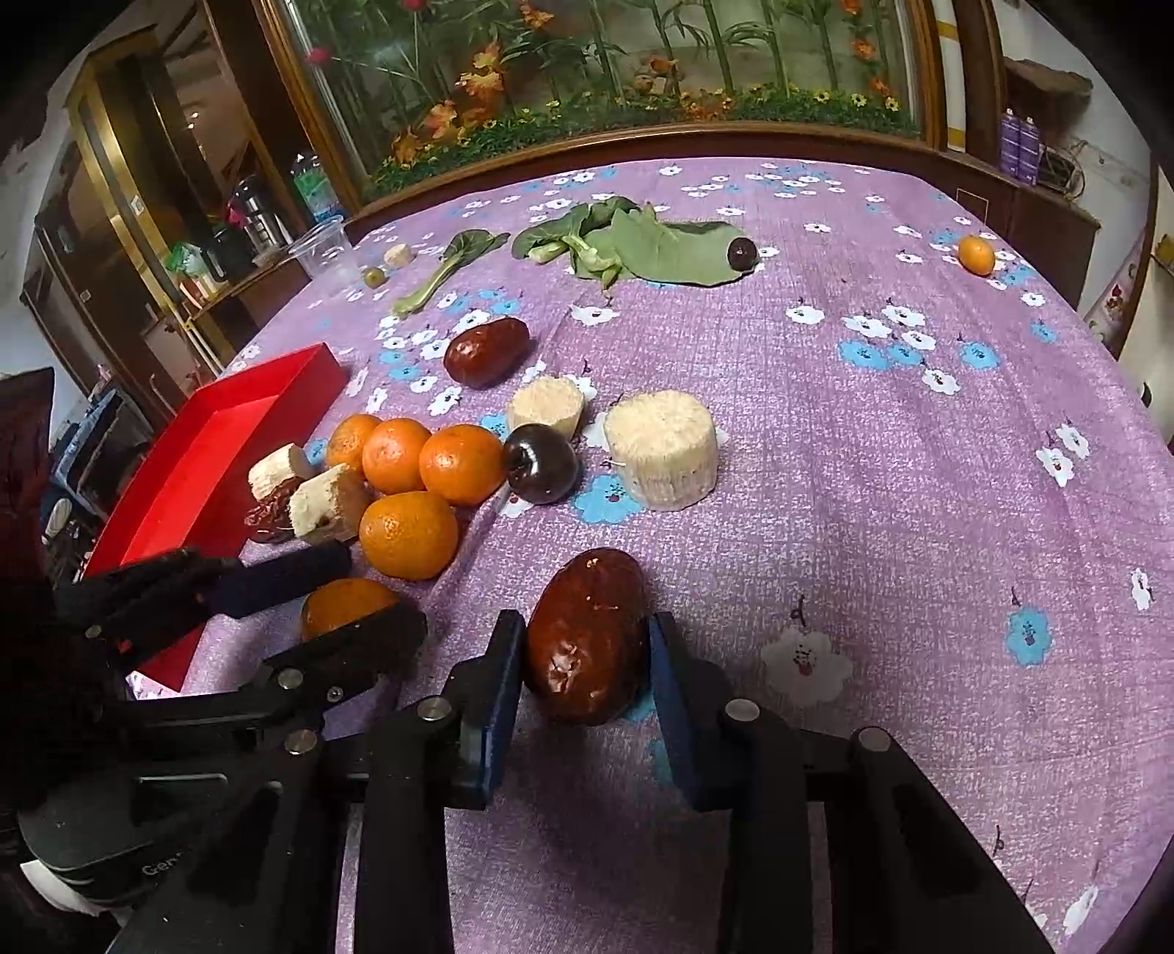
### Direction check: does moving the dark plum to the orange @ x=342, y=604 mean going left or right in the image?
left

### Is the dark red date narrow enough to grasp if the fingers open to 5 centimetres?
yep

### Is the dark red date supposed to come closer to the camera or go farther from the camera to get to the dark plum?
farther

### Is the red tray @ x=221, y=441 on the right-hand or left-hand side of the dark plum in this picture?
left

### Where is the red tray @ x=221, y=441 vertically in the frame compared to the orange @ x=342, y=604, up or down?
up

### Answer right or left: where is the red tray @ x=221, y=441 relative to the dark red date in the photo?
left

